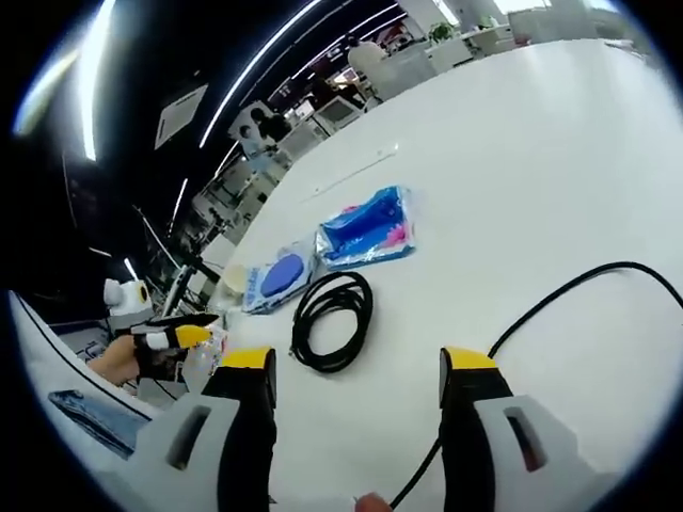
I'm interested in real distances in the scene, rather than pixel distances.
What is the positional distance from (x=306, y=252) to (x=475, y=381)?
0.32 metres

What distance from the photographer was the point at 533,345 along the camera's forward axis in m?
0.10

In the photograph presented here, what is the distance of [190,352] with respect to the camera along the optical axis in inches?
21.99

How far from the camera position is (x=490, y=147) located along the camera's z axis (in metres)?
0.23

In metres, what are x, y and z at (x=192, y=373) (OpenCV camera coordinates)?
(-0.454, 0.354, 0.442)

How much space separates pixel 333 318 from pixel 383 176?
25.3cm

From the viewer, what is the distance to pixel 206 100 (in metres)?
2.77

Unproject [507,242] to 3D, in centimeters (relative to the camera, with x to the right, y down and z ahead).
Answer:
(12.9, -0.5, 15.6)

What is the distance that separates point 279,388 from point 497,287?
9.97 inches

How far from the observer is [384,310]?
0.666 feet

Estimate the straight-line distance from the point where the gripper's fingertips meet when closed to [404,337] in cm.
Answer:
5.7

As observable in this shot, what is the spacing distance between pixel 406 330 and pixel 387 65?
168.6 centimetres

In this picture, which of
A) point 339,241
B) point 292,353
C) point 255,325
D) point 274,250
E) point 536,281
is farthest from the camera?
point 274,250

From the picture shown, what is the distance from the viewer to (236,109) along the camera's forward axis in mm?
3758

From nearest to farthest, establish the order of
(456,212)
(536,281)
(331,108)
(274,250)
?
(536,281), (456,212), (274,250), (331,108)

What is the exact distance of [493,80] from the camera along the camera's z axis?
0.35 metres

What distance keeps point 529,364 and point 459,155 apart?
0.27 metres

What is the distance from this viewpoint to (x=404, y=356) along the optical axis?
0.16m

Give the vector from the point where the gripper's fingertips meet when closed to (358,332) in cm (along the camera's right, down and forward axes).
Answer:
(-0.7, 1.7, 5.8)

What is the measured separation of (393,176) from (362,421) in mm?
336

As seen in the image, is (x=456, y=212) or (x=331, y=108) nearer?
(x=456, y=212)

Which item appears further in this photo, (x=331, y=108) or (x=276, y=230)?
(x=331, y=108)

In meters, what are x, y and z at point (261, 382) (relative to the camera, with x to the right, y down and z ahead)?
(-0.036, 0.053, 0.073)

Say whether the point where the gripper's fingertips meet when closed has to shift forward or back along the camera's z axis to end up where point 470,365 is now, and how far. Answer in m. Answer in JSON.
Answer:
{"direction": "back", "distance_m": 0.055}

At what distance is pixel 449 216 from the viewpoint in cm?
22.0

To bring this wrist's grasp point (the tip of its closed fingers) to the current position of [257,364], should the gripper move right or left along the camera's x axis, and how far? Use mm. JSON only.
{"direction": "left", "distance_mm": 53}
